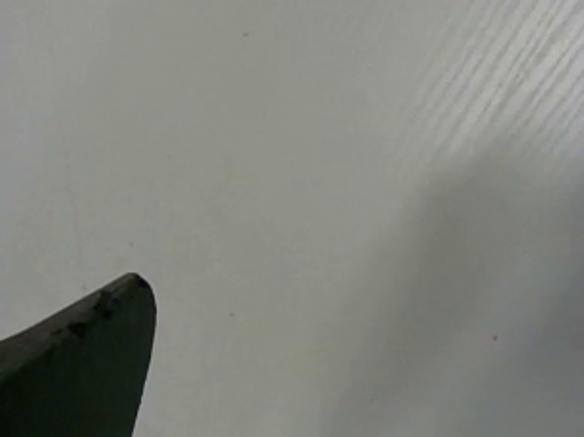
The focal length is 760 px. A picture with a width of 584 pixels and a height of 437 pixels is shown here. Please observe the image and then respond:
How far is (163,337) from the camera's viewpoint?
35.1 centimetres

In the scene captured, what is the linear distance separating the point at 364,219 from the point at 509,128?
0.068m

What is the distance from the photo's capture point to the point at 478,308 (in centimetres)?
29.5

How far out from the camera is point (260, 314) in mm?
332

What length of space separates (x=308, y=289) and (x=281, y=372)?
0.129 ft

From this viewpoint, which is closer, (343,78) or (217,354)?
(343,78)

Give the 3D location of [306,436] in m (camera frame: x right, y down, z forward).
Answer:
(0.007, 0.092, 0.333)

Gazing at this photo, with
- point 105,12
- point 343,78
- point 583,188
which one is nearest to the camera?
point 583,188

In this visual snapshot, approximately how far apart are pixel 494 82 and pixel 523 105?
1.4 centimetres

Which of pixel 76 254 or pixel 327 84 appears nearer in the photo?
pixel 327 84

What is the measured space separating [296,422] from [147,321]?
195 millimetres

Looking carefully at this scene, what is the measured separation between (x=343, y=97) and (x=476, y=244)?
0.078 m

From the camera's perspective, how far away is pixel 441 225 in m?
0.295

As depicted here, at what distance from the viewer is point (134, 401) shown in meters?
0.144

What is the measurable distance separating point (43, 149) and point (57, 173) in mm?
12

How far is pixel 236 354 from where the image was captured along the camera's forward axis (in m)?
0.339

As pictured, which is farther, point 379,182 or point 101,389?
point 379,182

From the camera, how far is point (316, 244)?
0.317 m

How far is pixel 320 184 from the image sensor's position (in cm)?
31.2

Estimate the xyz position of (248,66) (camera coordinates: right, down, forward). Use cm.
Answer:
(-1.8, -6.2, 31.5)

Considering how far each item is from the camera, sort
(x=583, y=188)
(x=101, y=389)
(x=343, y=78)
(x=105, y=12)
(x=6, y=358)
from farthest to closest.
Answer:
(x=105, y=12) → (x=343, y=78) → (x=583, y=188) → (x=101, y=389) → (x=6, y=358)

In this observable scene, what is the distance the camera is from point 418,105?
0.291m

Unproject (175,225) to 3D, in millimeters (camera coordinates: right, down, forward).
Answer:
(-50, 2, 340)
